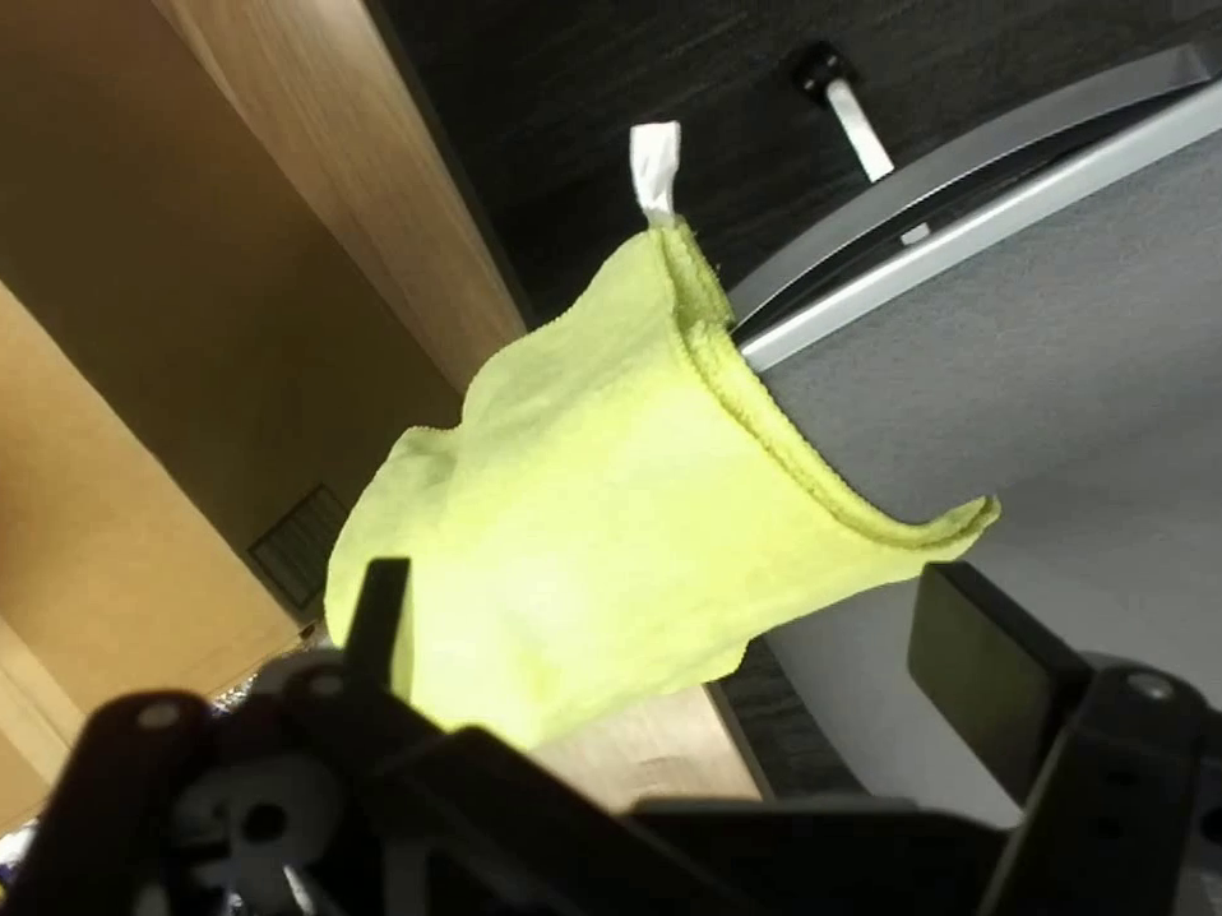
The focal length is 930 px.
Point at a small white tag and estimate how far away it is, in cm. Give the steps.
Position in the image: (653, 165)
Edge pixels: (655, 123), (655, 226)
Size in pixels = 226 − 123 = 103 px
Physical size ≈ 3.5 cm
Depth = focal length × physical size ÷ size in pixels = 930 × 3.5 ÷ 103 = 31.6 cm
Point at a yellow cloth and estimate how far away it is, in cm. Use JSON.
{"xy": [589, 510], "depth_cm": 24.8}
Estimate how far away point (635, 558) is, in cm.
25.1
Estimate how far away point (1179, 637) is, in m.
0.712
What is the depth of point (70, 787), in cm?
9.5
